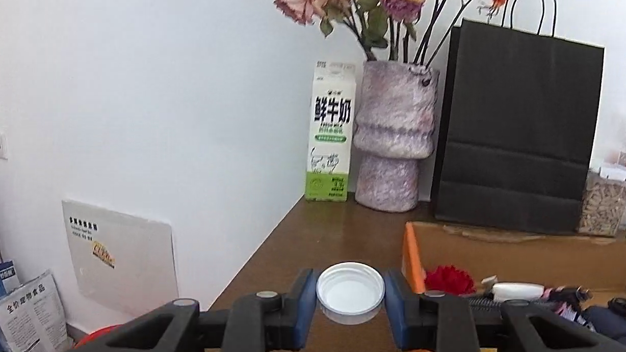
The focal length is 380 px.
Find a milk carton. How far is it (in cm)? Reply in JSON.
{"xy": [333, 83], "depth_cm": 60.6}
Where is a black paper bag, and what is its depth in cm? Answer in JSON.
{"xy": [520, 100], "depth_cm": 55.6}
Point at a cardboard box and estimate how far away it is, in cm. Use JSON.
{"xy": [610, 267], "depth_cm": 38.5}
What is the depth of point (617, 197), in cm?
56.0
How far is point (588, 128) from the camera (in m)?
0.533
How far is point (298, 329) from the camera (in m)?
0.096
